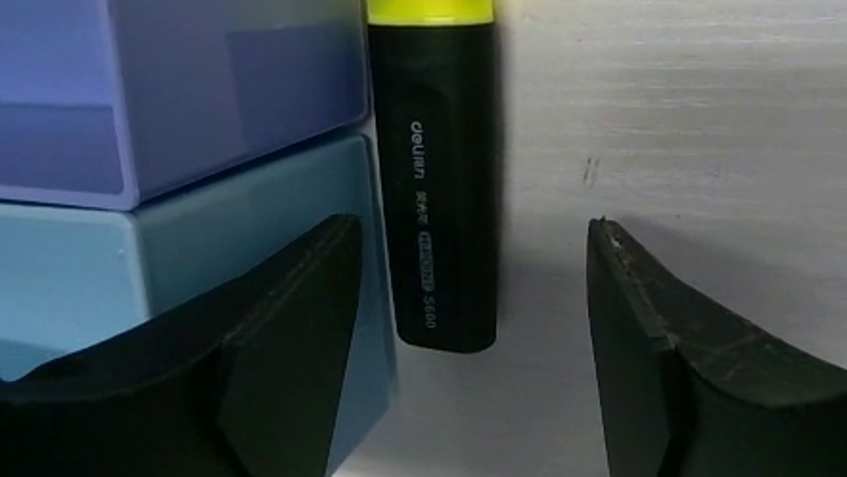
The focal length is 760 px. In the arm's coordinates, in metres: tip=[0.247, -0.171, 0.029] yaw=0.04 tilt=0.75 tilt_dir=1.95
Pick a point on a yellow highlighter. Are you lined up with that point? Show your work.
Yellow highlighter: pixel (432, 92)
Where the gripper would land if lowered vertically: (489, 217)
Error right in the image ≈ -0.010 m
Error up in the image ≈ 0.027 m
Image right, in the arm's axes = (cos(yaw), sin(yaw)) = (cos(0.04), sin(0.04)) = (0.999, 0.040)
Image up, in the arm's axes = (-sin(yaw), cos(yaw)) = (-0.040, 0.999)
Move = error right × image right + error up × image up = -0.010 × (0.999, 0.040) + 0.027 × (-0.040, 0.999) = (-0.011, 0.027) m
Target = tip + move = (0.247, -0.171) + (-0.011, 0.027) = (0.236, -0.144) m
Length of the move = √((-0.011)² + 0.027²) = 0.029 m
Lined up (within 0.02 m)? 0.029 ≥ 0.02, so no
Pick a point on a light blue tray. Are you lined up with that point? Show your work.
Light blue tray: pixel (188, 278)
Where the gripper would land if lowered vertically: (489, 217)
Error right in the image ≈ -0.034 m
Error up in the image ≈ 0.001 m
Image right, in the arm's axes = (cos(yaw), sin(yaw)) = (cos(0.04), sin(0.04)) = (0.999, 0.040)
Image up, in the arm's axes = (-sin(yaw), cos(yaw)) = (-0.040, 0.999)
Move = error right × image right + error up × image up = -0.034 × (0.999, 0.040) + 0.001 × (-0.040, 0.999) = (-0.034, 0.000) m
Target = tip + move = (0.247, -0.171) + (-0.034, 0.000) = (0.213, -0.171) m
Length of the move = √((-0.034)² + 0.000²) = 0.034 m
Lined up (within 0.02 m)? 0.034 ≥ 0.02, so no
